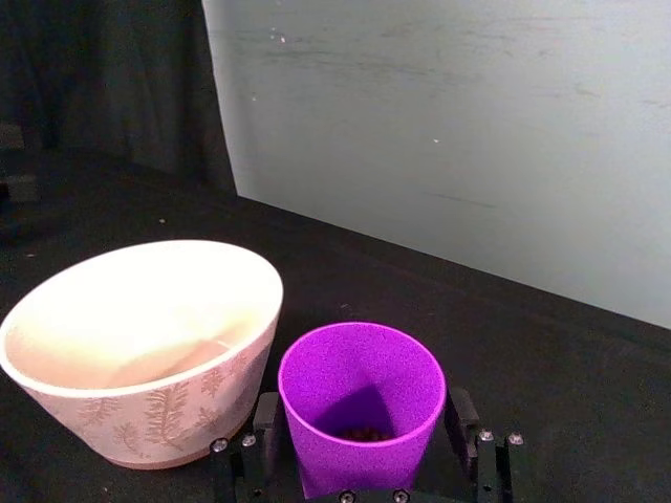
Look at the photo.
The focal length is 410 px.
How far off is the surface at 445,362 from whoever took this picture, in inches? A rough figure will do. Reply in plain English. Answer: The distance between the lens and the surface at 445,362 is 11 inches.
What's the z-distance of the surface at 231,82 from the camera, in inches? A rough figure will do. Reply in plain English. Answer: Relative to the camera, the surface at 231,82 sits at a depth of 35 inches.
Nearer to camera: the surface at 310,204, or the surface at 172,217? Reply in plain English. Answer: Between the surface at 172,217 and the surface at 310,204, the nearer to the camera turns out to be the surface at 172,217.
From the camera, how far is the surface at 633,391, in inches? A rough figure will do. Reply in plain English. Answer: In camera coordinates, the surface at 633,391 has a depth of 10 inches.
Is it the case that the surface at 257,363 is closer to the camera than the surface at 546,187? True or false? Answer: true
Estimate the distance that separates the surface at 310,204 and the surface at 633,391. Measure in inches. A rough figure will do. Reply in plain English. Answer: Measured in 3D, the distance from the surface at 310,204 to the surface at 633,391 is 28 inches.
